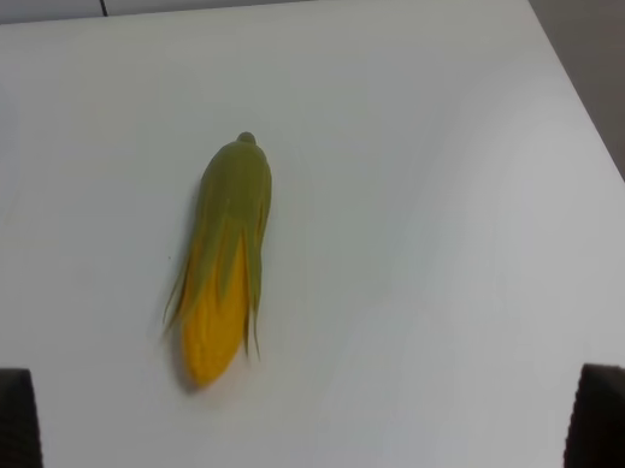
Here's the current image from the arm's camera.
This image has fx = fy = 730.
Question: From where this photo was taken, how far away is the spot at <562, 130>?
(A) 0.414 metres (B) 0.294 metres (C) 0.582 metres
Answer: C

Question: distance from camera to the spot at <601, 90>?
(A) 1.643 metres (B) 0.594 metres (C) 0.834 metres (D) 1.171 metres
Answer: C

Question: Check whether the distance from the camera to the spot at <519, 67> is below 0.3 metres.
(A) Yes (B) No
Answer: B

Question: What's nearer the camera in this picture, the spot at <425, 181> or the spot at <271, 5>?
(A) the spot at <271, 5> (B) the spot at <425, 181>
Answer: B

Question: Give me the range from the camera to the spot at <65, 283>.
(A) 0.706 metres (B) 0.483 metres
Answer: B

